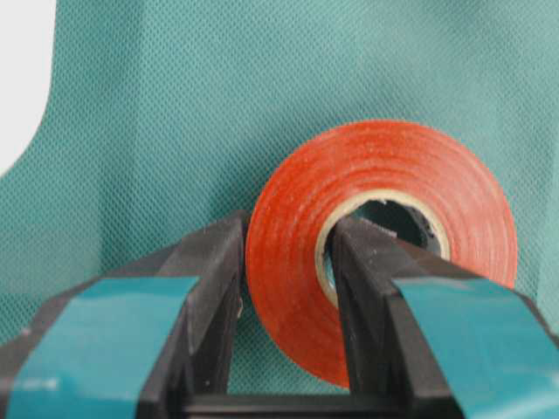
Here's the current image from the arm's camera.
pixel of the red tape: column 384, row 154
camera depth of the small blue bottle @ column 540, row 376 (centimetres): no small blue bottle visible
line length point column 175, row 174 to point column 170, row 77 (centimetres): 2.8
